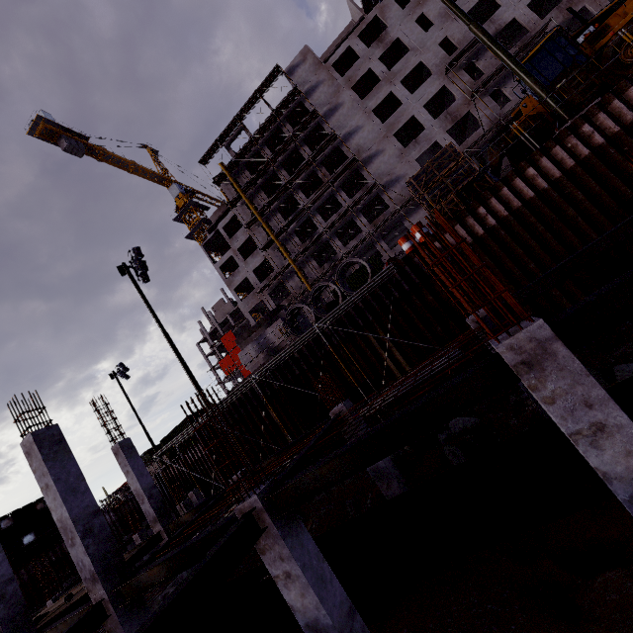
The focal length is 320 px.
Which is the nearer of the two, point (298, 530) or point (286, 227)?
point (298, 530)

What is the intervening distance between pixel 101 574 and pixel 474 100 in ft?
139

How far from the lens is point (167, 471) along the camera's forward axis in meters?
30.0

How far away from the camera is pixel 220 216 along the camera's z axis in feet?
165

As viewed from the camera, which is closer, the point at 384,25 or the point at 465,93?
the point at 465,93

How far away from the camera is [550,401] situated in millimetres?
3732

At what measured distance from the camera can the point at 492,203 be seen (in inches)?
476

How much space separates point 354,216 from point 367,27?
72.4 feet

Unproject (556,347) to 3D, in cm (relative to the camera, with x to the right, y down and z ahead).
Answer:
(279, 36, 368)

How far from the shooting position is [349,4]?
137ft

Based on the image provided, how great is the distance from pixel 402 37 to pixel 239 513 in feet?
153

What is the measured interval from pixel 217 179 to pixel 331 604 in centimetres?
4699

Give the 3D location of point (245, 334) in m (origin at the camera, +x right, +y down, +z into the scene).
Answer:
(-4.73, 1.22, 21.16)

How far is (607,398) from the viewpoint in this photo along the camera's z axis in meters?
3.53

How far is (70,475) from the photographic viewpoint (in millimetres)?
7785

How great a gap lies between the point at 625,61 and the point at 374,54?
3187 centimetres

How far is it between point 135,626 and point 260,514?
16.2 feet

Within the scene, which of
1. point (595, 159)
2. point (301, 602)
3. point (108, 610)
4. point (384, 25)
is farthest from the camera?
point (384, 25)

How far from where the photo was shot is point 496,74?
103 ft

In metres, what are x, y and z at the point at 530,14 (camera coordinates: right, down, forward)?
(20.76, -29.30, 30.69)

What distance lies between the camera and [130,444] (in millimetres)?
14312

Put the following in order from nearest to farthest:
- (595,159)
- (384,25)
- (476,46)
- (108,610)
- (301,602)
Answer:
1. (301,602)
2. (108,610)
3. (595,159)
4. (476,46)
5. (384,25)

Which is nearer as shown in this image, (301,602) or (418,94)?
(301,602)
